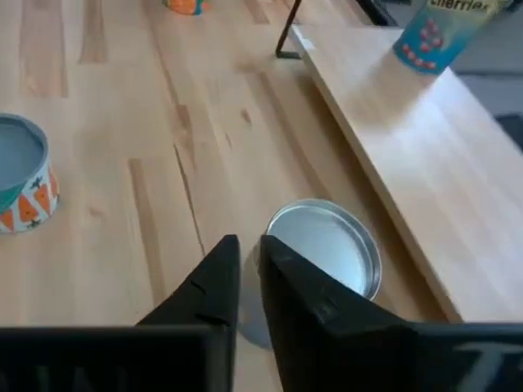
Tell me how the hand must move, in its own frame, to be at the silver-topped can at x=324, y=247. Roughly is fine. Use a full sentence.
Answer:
The gripper should go 0.04 m right, 0.04 m down and 0.07 m forward.
